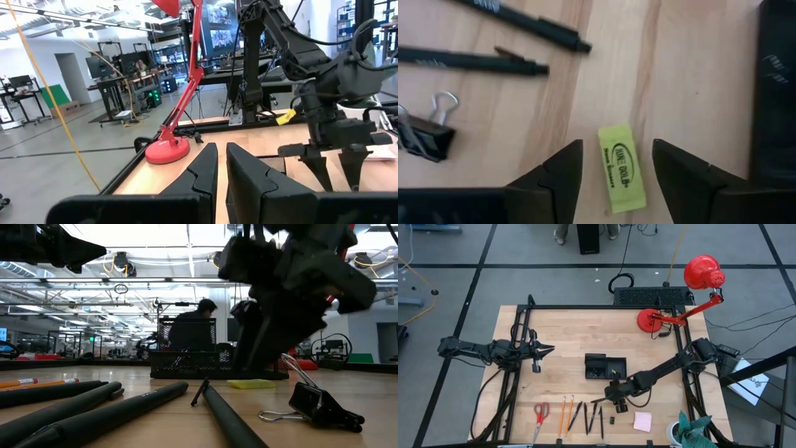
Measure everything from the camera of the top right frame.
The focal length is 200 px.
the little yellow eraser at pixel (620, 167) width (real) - 2.1 cm
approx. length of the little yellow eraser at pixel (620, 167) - 5.0 cm
